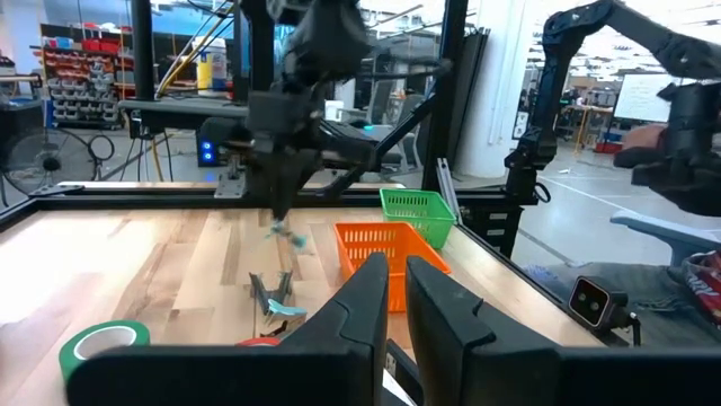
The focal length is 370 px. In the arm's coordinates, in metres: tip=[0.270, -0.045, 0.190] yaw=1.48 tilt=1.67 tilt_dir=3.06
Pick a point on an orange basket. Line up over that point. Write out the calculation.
Orange basket: at (391, 238)
Going straight down, the gripper lands: below the picture
Gap right in the picture ≈ 0.036 m
Gap up in the picture ≈ 0.403 m
Picture right, in the arm's axes = (cos(yaw), sin(yaw)) = (cos(1.48), sin(1.48)) = (0.091, 0.996)
Picture up, in the arm's axes = (-sin(yaw), cos(yaw)) = (-0.996, 0.091)
Move = gap right × picture right + gap up × picture up = 0.036 × (0.091, 0.996) + 0.403 × (-0.996, 0.091) = (-0.398, 0.073) m
New position = tip + move = (0.270, -0.045) + (-0.398, 0.073) = (-0.128, 0.028) m
Length of the move = √((-0.398)² + 0.073²) = 0.405 m
Lined up to begin with (within 0.02 m)? 0.405 ≥ 0.02, so no
